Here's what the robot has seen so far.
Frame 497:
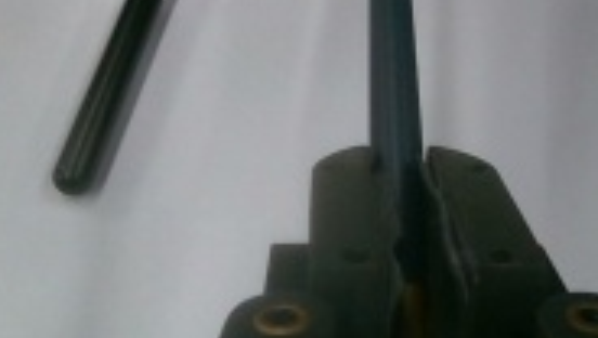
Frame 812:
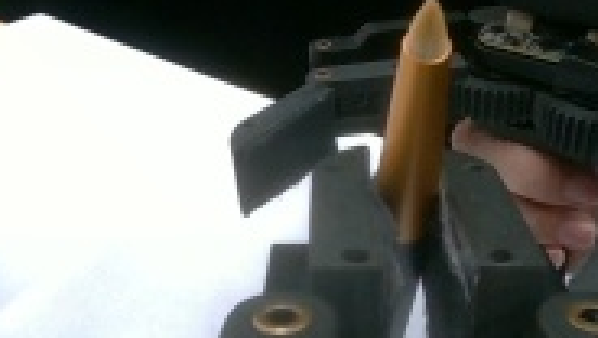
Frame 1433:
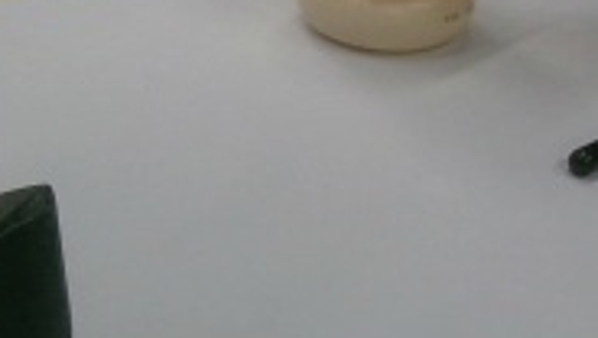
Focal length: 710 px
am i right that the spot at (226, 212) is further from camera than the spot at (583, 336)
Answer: Yes.
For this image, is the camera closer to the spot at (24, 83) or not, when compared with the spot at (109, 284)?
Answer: No.
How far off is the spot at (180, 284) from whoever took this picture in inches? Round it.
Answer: 9
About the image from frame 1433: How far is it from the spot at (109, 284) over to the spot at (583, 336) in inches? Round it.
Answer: 6
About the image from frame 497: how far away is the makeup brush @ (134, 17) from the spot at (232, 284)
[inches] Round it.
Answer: 4
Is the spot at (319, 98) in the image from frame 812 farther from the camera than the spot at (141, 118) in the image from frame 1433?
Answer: No.
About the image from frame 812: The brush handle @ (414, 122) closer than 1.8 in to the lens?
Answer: No.
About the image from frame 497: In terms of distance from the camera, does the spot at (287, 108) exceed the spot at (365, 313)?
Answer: Yes.
